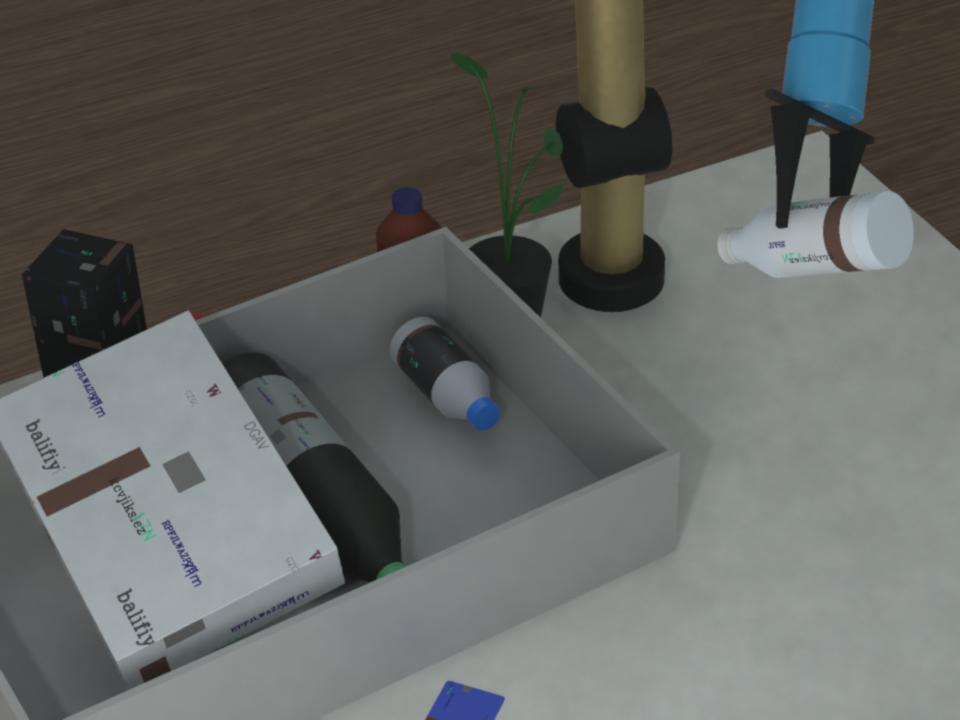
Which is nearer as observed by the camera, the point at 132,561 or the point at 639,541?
the point at 132,561

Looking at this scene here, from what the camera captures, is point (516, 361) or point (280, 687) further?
point (516, 361)

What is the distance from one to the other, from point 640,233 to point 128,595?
2.358 feet

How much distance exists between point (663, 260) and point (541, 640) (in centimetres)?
52.2

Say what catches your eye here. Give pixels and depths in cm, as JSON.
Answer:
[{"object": "box", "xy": [165, 500], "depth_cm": 172.3}]

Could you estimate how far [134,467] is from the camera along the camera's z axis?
5.724 feet

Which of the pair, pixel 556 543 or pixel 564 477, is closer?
pixel 556 543

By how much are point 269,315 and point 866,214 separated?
0.649 meters

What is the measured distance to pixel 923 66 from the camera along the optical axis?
4.215 metres

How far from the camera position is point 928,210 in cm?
382.8

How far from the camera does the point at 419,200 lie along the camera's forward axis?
206.3 centimetres

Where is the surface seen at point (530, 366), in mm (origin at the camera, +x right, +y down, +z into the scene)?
(48, 6, 1990)

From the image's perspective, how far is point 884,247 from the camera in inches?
62.88

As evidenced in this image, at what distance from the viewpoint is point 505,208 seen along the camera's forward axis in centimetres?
204.8

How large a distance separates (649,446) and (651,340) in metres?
0.301

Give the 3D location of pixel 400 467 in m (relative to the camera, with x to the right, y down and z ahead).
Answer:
(-0.075, 0.102, 1.968)

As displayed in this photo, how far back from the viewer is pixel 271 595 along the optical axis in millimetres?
1683

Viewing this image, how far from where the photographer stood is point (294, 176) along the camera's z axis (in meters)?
3.973
